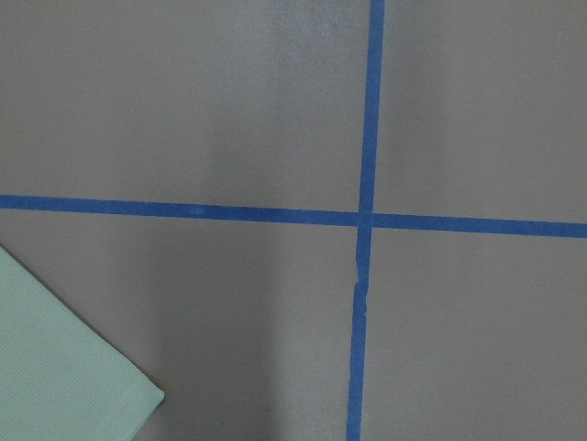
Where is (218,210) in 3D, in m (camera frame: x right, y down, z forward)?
(-0.055, -0.006, 0.306)

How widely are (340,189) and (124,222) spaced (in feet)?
0.52

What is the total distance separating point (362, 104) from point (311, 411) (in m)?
0.22

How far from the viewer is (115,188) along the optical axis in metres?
0.31

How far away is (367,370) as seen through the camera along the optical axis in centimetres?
30.2

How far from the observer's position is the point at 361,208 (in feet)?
0.99

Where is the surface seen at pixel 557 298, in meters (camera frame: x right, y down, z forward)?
(0.185, 0.056, 0.298)

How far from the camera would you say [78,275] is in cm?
31.0

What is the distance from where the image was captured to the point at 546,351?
29.8 centimetres

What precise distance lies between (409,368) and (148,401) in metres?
0.19

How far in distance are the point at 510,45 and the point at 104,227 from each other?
0.32 meters

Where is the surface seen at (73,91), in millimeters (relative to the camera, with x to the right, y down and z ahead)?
(-161, -93, 309)

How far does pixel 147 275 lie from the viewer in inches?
12.11

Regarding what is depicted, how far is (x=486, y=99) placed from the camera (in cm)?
29.9

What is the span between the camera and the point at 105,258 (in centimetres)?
30.9

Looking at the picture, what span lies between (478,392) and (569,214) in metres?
0.14

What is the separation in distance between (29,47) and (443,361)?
0.38 meters

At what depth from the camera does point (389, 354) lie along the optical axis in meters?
0.30
